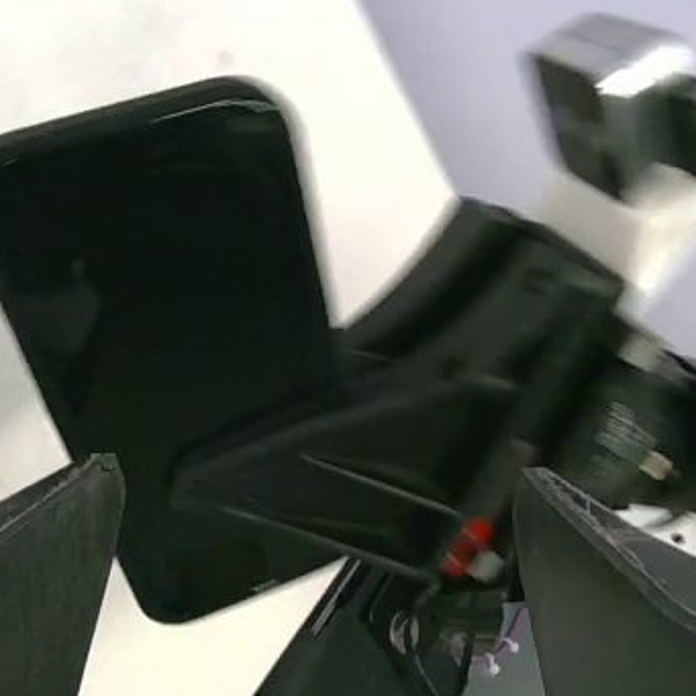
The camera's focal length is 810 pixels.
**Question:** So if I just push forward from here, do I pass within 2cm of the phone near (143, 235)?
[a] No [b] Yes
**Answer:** [a] No

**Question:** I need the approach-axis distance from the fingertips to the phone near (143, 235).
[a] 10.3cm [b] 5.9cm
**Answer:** [b] 5.9cm

